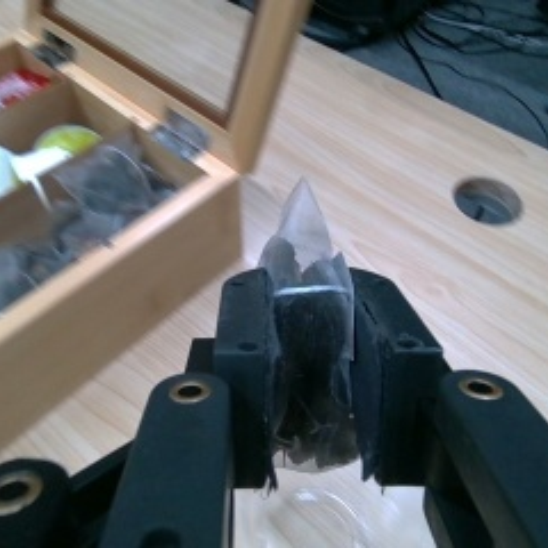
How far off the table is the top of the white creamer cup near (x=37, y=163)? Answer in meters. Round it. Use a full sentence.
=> Measured up from the table, the highest point of the white creamer cup near (x=37, y=163) is at 0.07 meters.
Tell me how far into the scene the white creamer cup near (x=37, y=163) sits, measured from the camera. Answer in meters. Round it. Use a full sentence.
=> In this image, the depth of the white creamer cup near (x=37, y=163) is roughly 0.29 meters.
